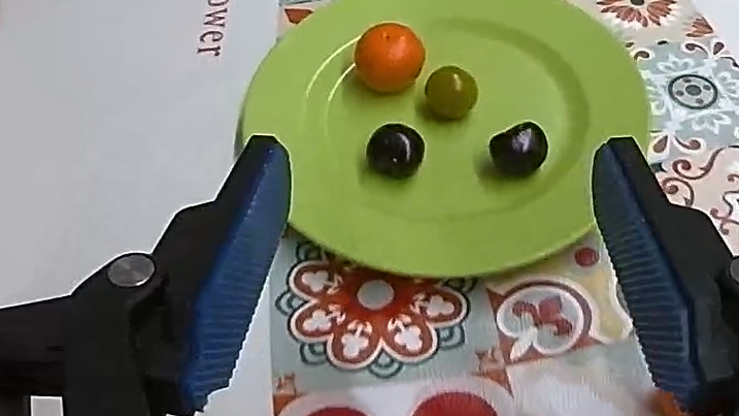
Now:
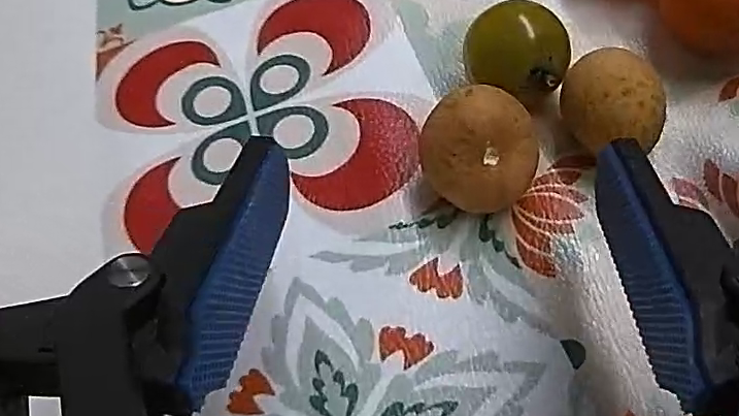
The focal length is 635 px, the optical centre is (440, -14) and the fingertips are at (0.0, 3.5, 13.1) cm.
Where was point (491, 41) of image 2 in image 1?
out of view
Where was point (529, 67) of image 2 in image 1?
out of view
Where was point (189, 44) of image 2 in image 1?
[354, 412]
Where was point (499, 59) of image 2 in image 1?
out of view
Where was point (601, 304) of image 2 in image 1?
out of view
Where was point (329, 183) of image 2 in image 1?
out of view
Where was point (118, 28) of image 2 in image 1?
[291, 377]
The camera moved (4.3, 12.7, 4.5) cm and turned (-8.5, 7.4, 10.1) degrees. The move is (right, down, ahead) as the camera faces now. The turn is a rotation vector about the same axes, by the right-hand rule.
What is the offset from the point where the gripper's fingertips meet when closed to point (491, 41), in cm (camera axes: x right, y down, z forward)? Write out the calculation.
Match in image 1: out of view, so can't triangulate
Depth by eye: about 15.3 cm
Right of the camera = (x - centre x) * depth / focal length = (491 - 440) * 15.3 / 635 = 1.2 cm
Down from the camera = (y - centre y) * depth / focal length = (41 - (-14)) * 15.3 / 635 = 1.3 cm
Offset = (right, down, depth) - fingertips = (1.2, 1.3, 15.3) - (0.0, 3.5, 13.1) = (1.2, -2.2, 2.2) cm
Would the fingertips close on that exact spot? no
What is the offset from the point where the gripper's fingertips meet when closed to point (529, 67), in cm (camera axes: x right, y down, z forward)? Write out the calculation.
Match in image 1: out of view, so can't triangulate
Depth by eye: about 14.9 cm
Right of the camera = (x - centre x) * depth / focal length = (529 - 440) * 14.9 / 635 = 2.1 cm
Down from the camera = (y - centre y) * depth / focal length = (67 - (-14)) * 14.9 / 635 = 1.9 cm
Offset = (right, down, depth) - fingertips = (2.1, 1.9, 14.9) - (0.0, 3.5, 13.1) = (2.1, -1.6, 1.8) cm
Would the fingertips close on that exact spot? no
